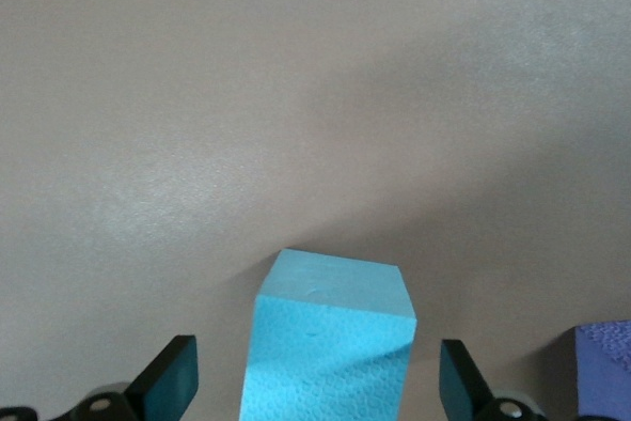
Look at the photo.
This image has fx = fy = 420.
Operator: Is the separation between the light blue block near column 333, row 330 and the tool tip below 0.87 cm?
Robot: Nope.
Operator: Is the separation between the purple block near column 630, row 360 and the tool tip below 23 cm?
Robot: Yep.
